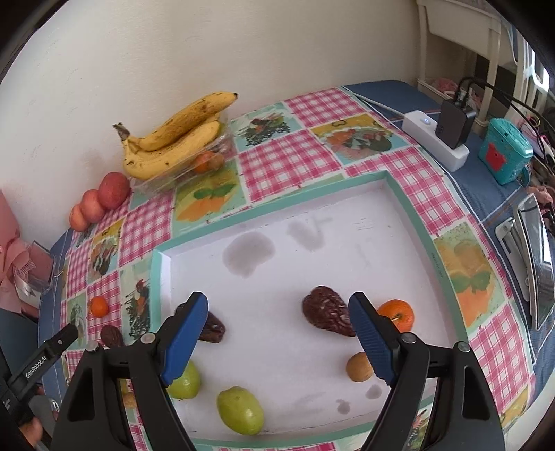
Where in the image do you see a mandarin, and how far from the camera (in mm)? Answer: (397, 314), 137mm
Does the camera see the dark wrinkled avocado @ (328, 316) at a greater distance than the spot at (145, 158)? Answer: no
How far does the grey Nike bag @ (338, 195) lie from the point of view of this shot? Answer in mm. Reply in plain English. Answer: I don't see a grey Nike bag.
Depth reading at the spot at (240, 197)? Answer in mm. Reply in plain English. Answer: It's about 260mm away.
